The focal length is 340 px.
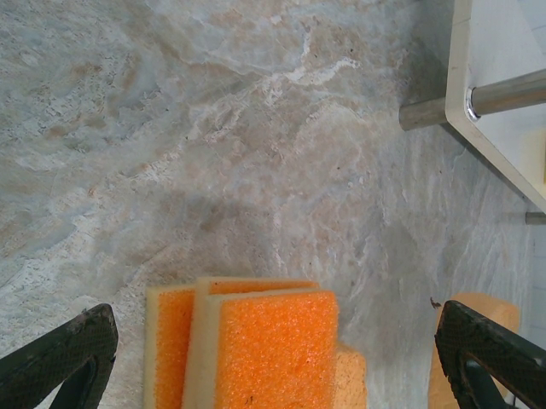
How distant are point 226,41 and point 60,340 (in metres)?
0.189

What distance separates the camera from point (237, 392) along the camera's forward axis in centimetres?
13.3

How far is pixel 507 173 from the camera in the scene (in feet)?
1.251

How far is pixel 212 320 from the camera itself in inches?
5.43

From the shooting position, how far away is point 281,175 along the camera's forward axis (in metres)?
0.234

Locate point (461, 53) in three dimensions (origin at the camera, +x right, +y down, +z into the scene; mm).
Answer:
(166, -134, 291)

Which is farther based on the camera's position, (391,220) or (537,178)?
(537,178)

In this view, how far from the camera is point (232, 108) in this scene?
209mm

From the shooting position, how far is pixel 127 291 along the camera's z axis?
167mm

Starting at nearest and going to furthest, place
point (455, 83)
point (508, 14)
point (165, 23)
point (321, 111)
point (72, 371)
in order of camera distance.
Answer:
point (72, 371) → point (165, 23) → point (321, 111) → point (455, 83) → point (508, 14)

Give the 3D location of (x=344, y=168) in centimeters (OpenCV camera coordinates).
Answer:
(6.0, -3.1, 27.8)

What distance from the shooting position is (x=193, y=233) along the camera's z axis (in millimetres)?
191

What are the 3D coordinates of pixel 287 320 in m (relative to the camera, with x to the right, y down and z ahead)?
(0.007, 0.052, 0.152)

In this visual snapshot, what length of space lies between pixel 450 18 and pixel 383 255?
0.328 meters

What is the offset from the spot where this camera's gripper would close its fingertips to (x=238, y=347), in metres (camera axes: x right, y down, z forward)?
(-0.015, 0.024, 0.039)

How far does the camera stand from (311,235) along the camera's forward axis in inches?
9.94

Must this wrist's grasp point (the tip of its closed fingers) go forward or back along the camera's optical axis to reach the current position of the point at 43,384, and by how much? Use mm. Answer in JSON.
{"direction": "back", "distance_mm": 29}

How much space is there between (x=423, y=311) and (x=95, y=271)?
0.332 m

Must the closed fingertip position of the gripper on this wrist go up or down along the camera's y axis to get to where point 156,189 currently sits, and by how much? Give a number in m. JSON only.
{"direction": "up", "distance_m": 0.042}

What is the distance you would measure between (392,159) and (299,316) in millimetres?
221

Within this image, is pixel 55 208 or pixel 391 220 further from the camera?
pixel 391 220

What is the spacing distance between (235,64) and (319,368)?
182 millimetres

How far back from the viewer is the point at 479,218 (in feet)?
1.537

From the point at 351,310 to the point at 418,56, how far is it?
28.2cm

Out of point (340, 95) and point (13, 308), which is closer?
point (13, 308)

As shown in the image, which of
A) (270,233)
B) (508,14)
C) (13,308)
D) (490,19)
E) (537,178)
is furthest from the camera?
(537,178)

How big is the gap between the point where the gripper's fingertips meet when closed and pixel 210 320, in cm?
5.4
